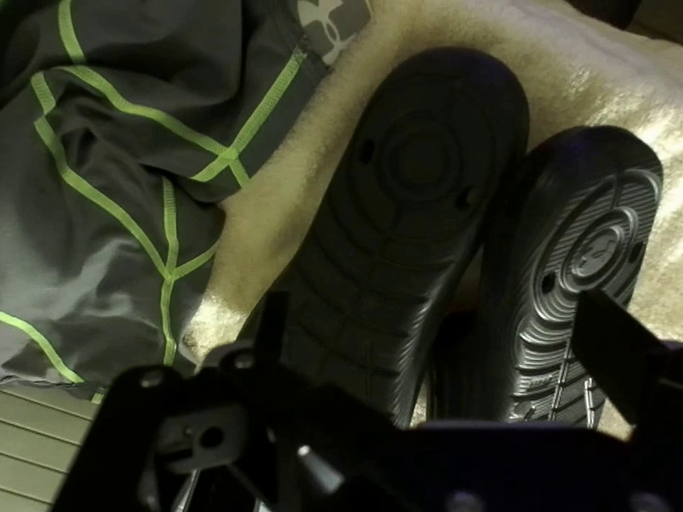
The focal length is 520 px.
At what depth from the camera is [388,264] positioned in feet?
0.84

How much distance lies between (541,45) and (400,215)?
0.11 metres

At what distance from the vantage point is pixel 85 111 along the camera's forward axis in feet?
0.84

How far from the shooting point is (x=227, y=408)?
4.34 inches

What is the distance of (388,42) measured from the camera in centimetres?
25.8

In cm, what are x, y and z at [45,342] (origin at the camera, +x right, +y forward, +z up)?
(-20.4, 36.0, -6.0)

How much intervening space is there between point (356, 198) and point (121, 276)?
0.17 meters

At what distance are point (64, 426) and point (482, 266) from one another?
125.6cm

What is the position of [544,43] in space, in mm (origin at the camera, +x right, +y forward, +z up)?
(98, 253, 103)

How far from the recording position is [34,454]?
1145mm

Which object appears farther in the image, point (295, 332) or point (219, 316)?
point (219, 316)

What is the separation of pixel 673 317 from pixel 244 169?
27.0cm

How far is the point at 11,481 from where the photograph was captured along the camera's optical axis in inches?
42.92

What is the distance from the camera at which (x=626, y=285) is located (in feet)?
0.85

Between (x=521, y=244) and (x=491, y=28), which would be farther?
(x=491, y=28)

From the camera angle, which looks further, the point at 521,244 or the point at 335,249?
the point at 335,249

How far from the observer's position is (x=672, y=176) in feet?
0.91

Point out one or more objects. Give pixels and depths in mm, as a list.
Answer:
- black sandal (405,214): 247 mm
- grey garment (114,242): 307 mm
